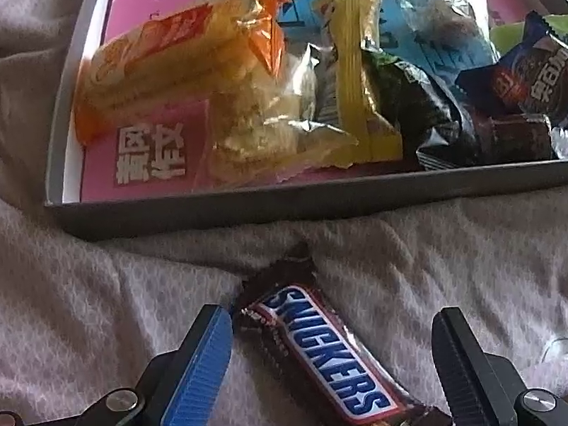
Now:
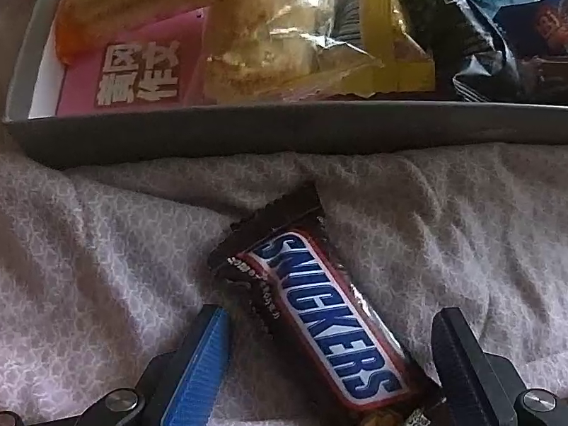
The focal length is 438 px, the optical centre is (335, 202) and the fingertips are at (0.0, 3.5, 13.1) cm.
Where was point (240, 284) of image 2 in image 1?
[253, 330]
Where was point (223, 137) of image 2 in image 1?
[229, 212]
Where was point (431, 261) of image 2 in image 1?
[406, 303]
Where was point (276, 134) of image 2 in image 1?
[272, 207]
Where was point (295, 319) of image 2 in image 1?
[301, 355]
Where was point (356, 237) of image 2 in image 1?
[344, 286]
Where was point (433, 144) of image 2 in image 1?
[403, 204]
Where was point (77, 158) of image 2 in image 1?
[107, 232]
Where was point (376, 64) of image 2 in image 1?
[352, 141]
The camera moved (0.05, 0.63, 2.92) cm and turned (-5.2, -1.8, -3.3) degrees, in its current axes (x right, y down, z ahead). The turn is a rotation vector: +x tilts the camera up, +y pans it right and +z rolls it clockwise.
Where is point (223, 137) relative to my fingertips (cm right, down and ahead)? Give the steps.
Same point in image 1: (229, 212)
Lens distortion: small
Without the rotation = (229, 212) rotated by (5.2, 1.8, 3.3) degrees = (244, 167)
Parallax in y = 167 - 137 = 30 px
Pixels from centre = 167 - 202 = -35 px
Depth = (focal length * move down - pixels from centre * move ahead) / parallax = (438 * 0.63 - (-35) * 2.92) / 30 = (275.94 - (-102.2)) / 30 = 378.14 / 30 = 12.6 cm
Right of the camera = (x - centre x) * depth / focal length = (223 - 335) * 12.6 / 438 = -3.2 cm
Down from the camera = (y - centre y) * depth / focal length = (137 - 202) * 12.6 / 438 = -1.9 cm
Offset = (right, down, depth) - fingertips = (-3.2, -1.9, 12.6) - (0.0, 3.5, 13.1) = (-3.2, -5.4, -0.5) cm
Would the fingertips close on that exact spot? no
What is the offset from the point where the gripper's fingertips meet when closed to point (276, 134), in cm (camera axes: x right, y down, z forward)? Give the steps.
Same point in image 1: (272, 207)
Lens distortion: small
Without the rotation = (272, 207) rotated by (5.2, 1.8, 3.3) degrees = (287, 164)
Parallax in y = 164 - 134 = 30 px
Pixels from centre = 164 - 202 = -38 px
Depth = (focal length * move down - pixels from centre * move ahead) / parallax = (438 * 0.63 - (-38) * 2.92) / 30 = (275.94 - (-110.96)) / 30 = 386.9 / 30 = 12.9 cm
Right of the camera = (x - centre x) * depth / focal length = (276 - 335) * 12.9 / 438 = -1.7 cm
Down from the camera = (y - centre y) * depth / focal length = (134 - 202) * 12.9 / 438 = -2.0 cm
Offset = (right, down, depth) - fingertips = (-1.7, -2.0, 12.9) - (0.0, 3.5, 13.1) = (-1.7, -5.5, -0.2) cm
Would the fingertips close on that exact spot? no
